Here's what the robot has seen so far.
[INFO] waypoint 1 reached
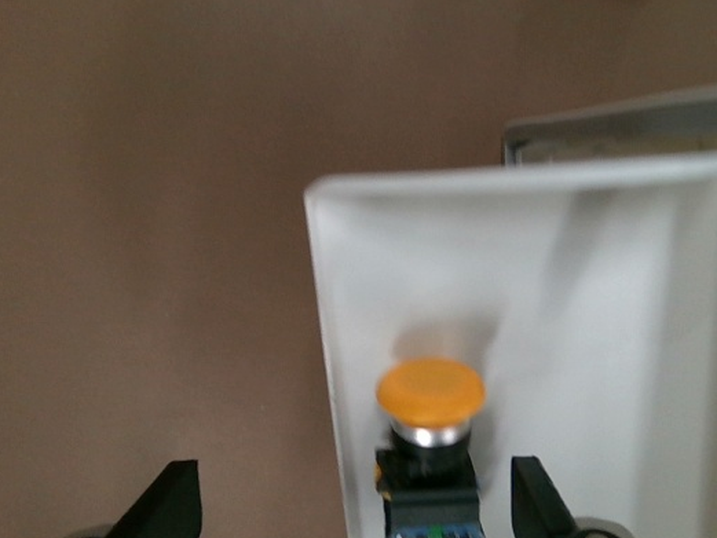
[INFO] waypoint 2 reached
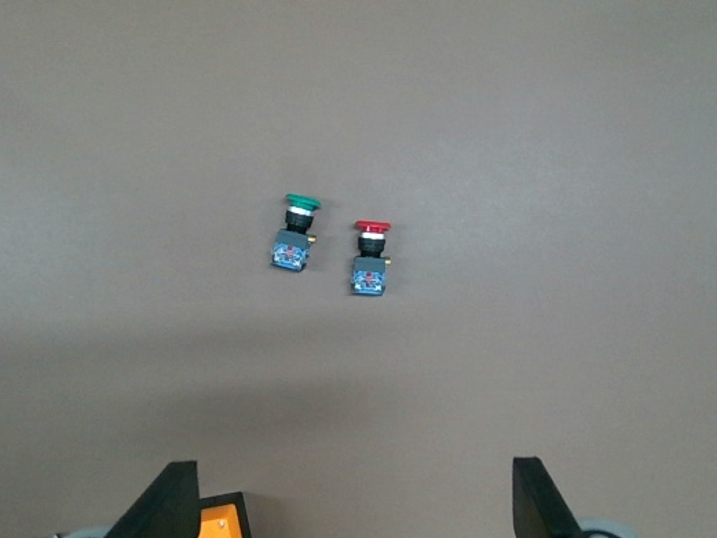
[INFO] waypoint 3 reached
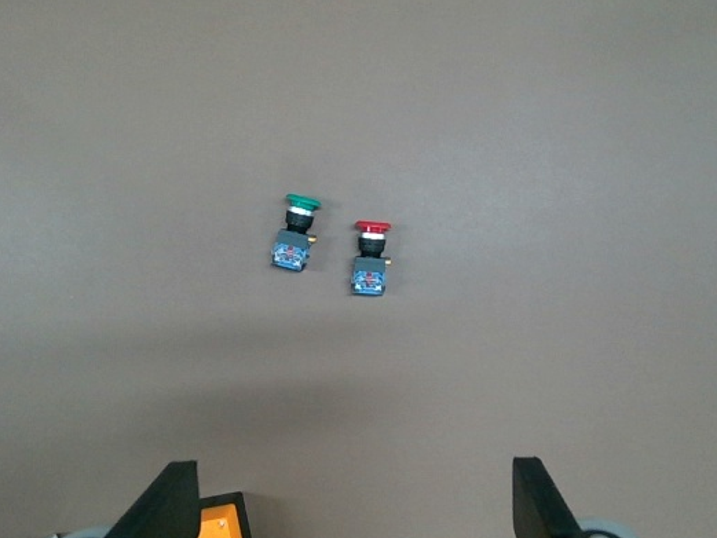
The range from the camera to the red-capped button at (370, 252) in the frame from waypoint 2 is 568mm.
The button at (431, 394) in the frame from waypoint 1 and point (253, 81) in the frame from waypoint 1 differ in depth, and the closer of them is the button at (431, 394) in the frame from waypoint 1.
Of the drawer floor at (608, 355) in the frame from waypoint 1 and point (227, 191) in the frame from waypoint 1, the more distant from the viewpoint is point (227, 191) in the frame from waypoint 1.
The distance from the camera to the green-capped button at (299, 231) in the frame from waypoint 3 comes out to 574mm.
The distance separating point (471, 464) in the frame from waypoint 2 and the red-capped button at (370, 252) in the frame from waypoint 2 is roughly 267mm.
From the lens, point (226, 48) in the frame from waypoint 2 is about 591mm away.
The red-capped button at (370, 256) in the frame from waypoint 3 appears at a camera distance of 569mm.
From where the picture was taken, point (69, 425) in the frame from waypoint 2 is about 610mm away.
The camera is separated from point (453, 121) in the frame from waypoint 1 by 394mm.
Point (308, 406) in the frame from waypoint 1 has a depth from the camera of 457mm.
